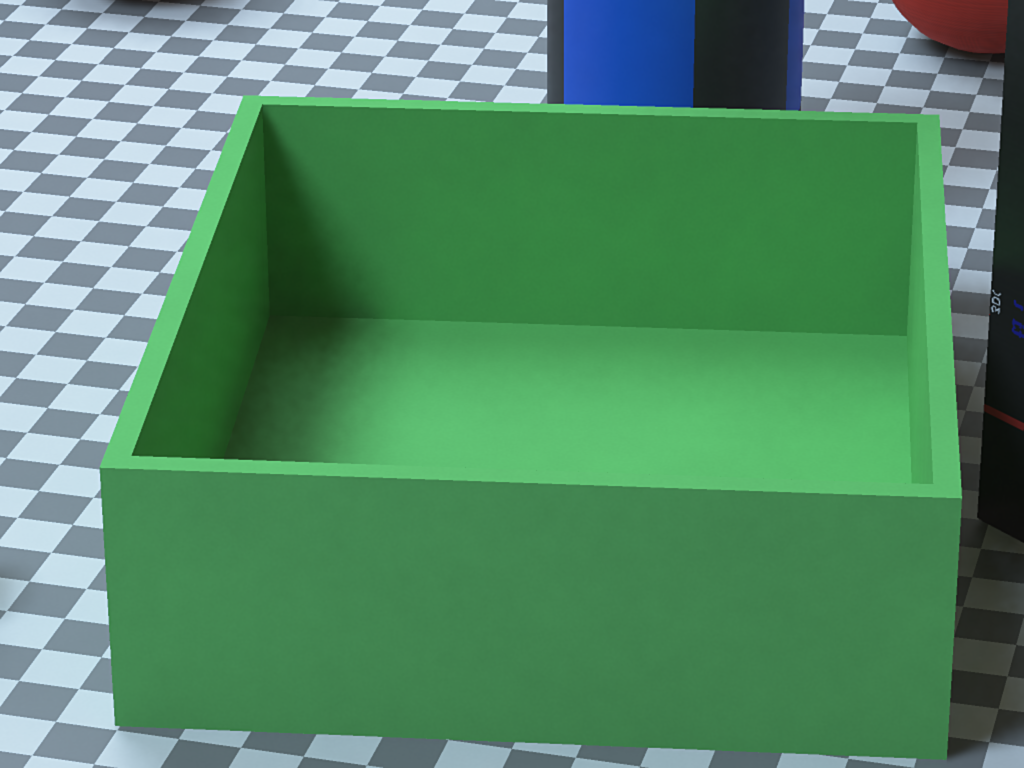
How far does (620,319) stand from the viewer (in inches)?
37.19

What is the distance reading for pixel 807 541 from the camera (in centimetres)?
74.7

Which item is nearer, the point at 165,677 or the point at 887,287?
the point at 165,677

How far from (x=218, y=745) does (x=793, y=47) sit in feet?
0.944

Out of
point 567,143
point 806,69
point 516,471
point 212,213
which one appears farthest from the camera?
point 806,69

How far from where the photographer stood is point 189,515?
0.755 meters

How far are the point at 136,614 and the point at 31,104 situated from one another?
0.353 m

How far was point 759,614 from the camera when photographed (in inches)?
29.72

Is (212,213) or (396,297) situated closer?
(212,213)

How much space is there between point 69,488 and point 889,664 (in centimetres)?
21.9

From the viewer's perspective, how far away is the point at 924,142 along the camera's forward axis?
0.903 m

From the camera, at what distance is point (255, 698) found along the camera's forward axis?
30.46 inches

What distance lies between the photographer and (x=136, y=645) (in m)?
0.770

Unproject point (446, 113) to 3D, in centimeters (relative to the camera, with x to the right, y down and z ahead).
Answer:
(-1.6, -6.7, 92.3)

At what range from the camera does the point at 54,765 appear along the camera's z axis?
0.766m

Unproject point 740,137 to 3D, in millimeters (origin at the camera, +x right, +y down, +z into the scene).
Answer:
(57, -61, 920)

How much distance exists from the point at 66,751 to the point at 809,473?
0.201 metres
